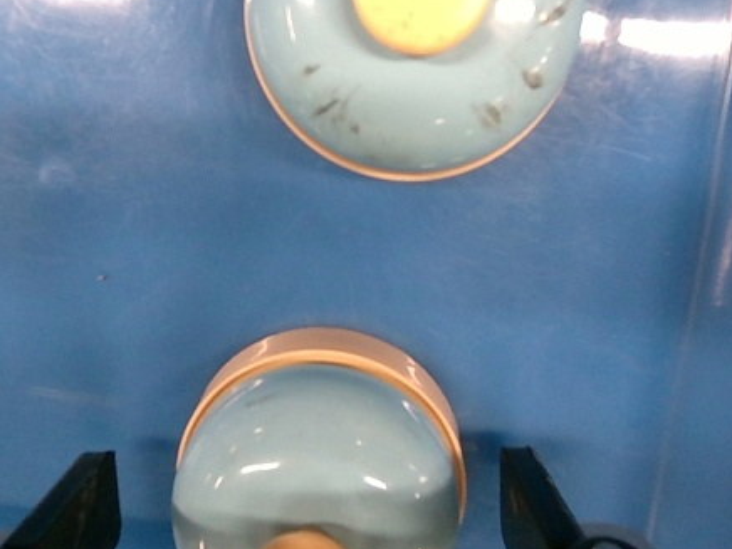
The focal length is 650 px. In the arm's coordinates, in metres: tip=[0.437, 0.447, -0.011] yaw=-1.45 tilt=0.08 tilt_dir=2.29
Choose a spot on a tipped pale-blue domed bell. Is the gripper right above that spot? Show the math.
Tipped pale-blue domed bell: at (314, 465)
Going straight down, the gripper lands at: (308, 460)
Error right in the picture ≈ 0.007 m
Error up in the picture ≈ 0.023 m
Picture right, in the arm's axes = (cos(yaw), sin(yaw)) = (cos(-1.45), sin(-1.45)) = (0.121, -0.993)
Picture up, in the arm's axes = (-sin(yaw), cos(yaw)) = (0.993, 0.121)
Move = error right * picture right + error up * picture up = 0.007 * (0.121, -0.993) + 0.023 * (0.993, 0.121) = (0.024, -0.004) m
Goal = tip + move = (0.437, 0.447) + (0.024, -0.004) = (0.461, 0.443) m
Distance to move = sqrt(0.024^2 + (-0.004)^2) = 0.024 m
Lined up (within 0.02 m)? 0.024 >= 0.02, so no
